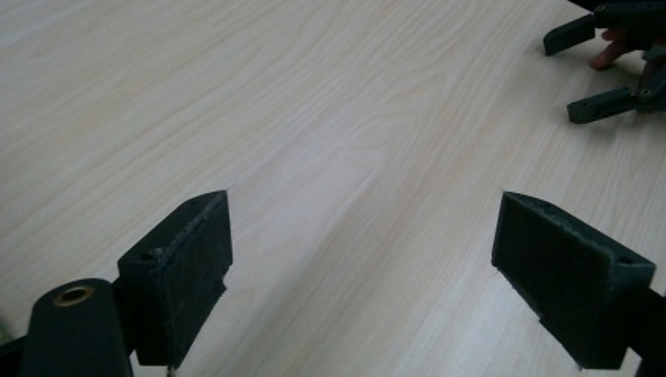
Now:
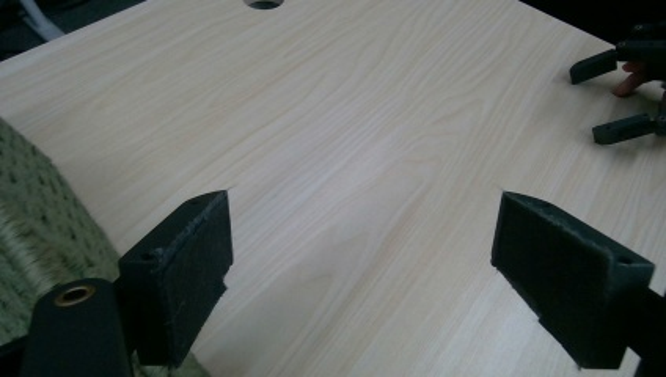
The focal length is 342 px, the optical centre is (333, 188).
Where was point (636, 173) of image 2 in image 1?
[615, 155]
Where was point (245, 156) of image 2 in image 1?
[157, 145]
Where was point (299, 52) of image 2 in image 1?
[233, 21]
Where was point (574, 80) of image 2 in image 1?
[548, 51]
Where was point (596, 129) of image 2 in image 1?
[571, 106]
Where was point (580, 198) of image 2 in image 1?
[553, 185]
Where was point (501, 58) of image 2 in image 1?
[468, 27]
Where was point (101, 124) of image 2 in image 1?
out of view
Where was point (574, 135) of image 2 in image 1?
[547, 114]
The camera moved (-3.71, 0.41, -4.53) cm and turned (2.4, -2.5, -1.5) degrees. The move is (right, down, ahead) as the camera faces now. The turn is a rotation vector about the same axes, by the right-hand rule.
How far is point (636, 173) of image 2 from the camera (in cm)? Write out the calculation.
Same point in image 1: (615, 155)
Lens distortion: small
With the camera's turn undone = (615, 155) rotated by (-2.4, 2.5, 1.5) degrees = (641, 176)
Shift in x = 641 - 636 = 5 px, too small to triangulate
Depth by eye ≈ 31.5 cm
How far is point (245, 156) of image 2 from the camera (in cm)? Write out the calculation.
Same point in image 1: (157, 145)
Lens distortion: small
With the camera's turn undone = (157, 145) rotated by (-2.4, 2.5, 1.5) degrees = (177, 156)
Shift in x = 177 - 245 = -68 px
Pixels from centre = 177 - 333 = -156 px
Depth = (focal length × move right - pixels from centre × move ahead) / shift = (342 × (-3.71) - (-156) × (-4.53)) / (-68) = (-1268.82 - 706.68) / (-68) = -1975.5 / (-68) = 29.1 cm
